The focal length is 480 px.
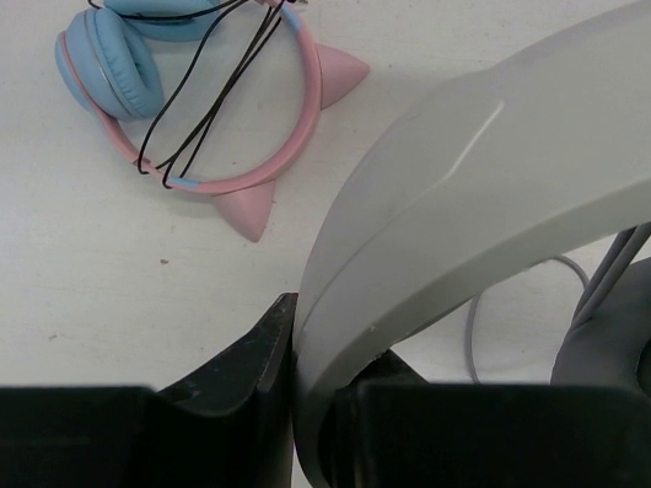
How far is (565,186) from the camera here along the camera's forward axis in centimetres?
6.1

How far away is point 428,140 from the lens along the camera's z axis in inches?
3.39

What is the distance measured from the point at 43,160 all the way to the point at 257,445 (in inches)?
17.59

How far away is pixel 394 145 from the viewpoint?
9.6 centimetres

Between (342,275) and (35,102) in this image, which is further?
(35,102)

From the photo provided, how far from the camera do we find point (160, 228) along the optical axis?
0.414 m

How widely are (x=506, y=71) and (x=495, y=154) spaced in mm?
18

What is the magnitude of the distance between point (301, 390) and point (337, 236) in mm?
31

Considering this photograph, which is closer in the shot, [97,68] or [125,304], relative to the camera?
[97,68]

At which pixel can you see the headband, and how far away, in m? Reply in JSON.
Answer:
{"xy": [507, 162], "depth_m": 0.068}

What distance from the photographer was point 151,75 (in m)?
0.401

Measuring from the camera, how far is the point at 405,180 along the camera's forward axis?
0.278 ft

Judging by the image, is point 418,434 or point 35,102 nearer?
point 418,434

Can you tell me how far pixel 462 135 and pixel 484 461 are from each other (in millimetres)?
59

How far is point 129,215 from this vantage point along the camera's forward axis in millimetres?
418

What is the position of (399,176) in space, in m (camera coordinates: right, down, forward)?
(0.013, -0.012, 0.087)

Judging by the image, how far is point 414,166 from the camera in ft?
0.278

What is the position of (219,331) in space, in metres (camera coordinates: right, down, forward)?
(-0.088, 0.072, 0.401)
